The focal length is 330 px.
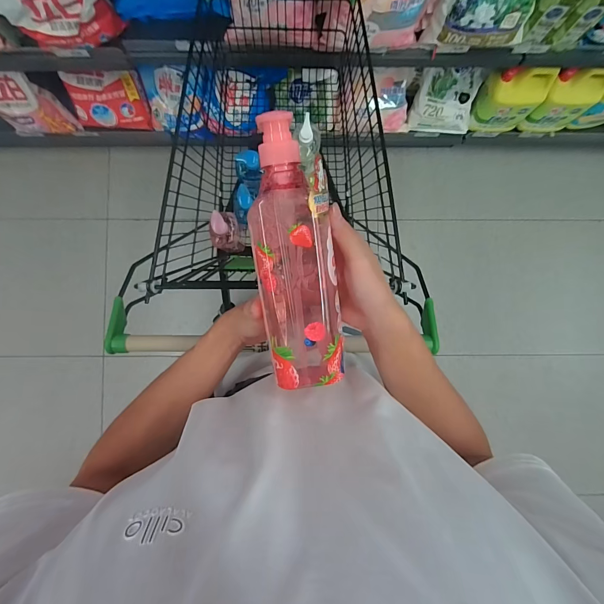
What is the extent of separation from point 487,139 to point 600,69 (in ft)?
1.227

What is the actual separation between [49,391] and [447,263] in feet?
6.455

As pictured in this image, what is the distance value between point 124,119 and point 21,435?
58.72 inches

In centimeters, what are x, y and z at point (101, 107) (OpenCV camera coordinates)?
(-76.1, -73.9, 125.7)

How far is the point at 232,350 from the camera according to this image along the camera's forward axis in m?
0.405

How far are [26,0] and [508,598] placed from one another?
1431 millimetres

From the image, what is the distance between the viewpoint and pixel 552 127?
4.505 feet

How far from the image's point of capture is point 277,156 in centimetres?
28.1

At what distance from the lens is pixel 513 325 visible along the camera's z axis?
1.533 meters

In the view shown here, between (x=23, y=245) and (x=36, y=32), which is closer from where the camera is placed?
(x=36, y=32)

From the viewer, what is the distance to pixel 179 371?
394 mm

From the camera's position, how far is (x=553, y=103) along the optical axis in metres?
1.241

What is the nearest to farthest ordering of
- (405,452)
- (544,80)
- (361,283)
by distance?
(405,452) → (361,283) → (544,80)

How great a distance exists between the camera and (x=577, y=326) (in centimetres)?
154.3

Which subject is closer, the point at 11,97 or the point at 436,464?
the point at 436,464

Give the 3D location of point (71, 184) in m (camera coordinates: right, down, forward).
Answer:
(-1.042, -0.530, 1.493)

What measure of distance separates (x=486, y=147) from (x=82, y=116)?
166.3 cm

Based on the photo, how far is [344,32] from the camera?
88.0cm

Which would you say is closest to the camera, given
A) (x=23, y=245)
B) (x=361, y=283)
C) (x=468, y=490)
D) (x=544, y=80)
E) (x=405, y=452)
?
(x=468, y=490)

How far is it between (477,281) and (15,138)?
210.5 centimetres

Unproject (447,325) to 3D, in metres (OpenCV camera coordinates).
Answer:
(0.642, 0.105, 1.460)

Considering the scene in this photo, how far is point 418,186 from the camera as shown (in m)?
1.555

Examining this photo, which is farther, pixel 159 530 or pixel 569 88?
pixel 569 88
